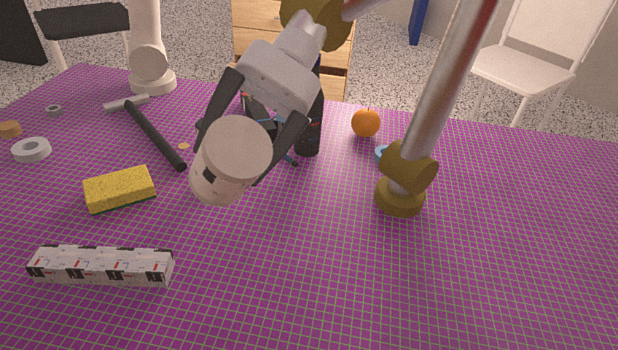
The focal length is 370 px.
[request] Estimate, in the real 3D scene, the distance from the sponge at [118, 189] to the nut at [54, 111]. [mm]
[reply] 385
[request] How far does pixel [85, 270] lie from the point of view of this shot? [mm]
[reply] 545
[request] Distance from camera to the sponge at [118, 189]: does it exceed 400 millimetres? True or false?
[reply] True.
